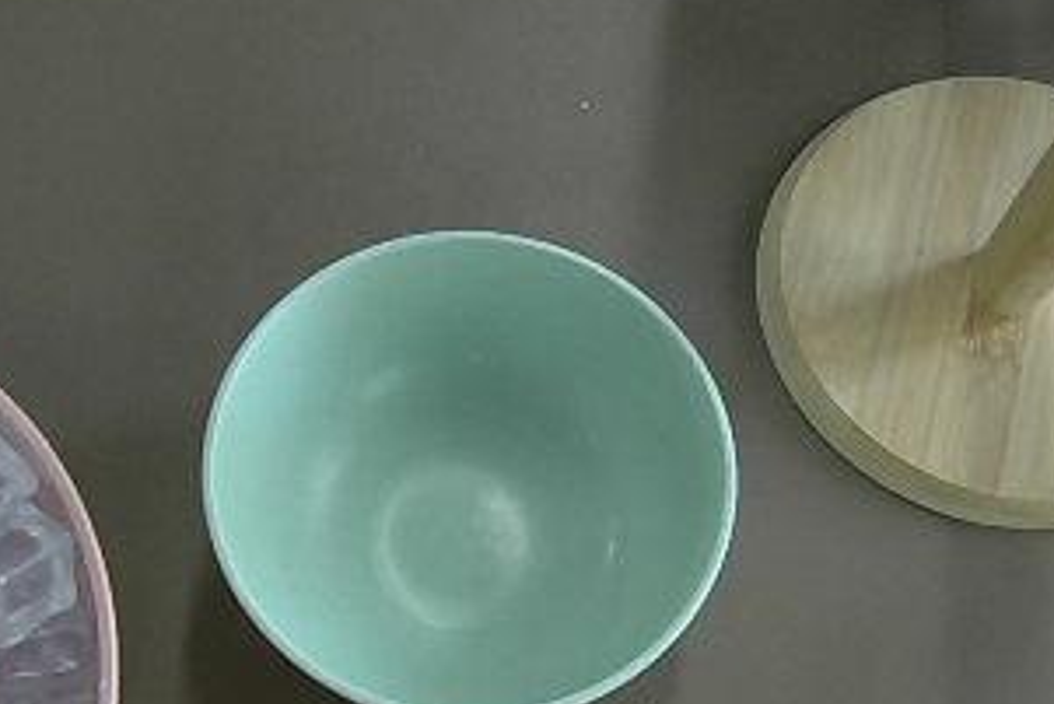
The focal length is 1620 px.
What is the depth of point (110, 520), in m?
0.457
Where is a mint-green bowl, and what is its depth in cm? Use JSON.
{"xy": [467, 439], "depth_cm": 45.6}
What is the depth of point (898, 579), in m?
0.467
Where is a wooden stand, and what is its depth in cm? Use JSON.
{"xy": [1003, 316], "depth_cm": 48.2}
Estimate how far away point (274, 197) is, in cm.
49.8
